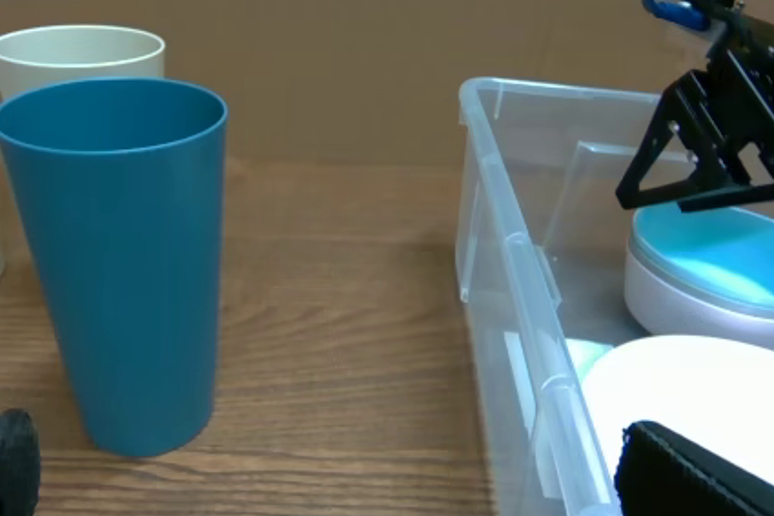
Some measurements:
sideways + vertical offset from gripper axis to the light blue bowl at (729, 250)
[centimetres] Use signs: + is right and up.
(27.5, -11.9)
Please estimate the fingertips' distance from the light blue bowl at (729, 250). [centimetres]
41.7
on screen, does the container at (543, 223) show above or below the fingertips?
above
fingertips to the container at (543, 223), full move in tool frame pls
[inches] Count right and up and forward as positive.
(6.4, -4.8, 13.5)
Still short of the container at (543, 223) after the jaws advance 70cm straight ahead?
no
